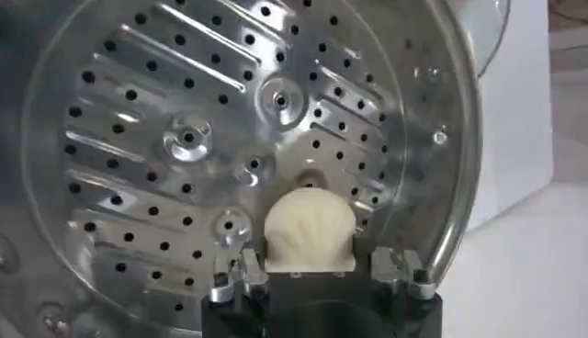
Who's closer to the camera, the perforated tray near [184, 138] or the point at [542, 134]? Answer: the perforated tray near [184, 138]
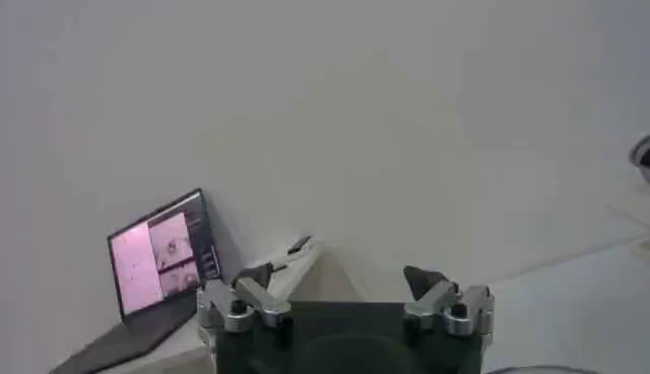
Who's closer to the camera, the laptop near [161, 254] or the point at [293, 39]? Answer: the point at [293, 39]
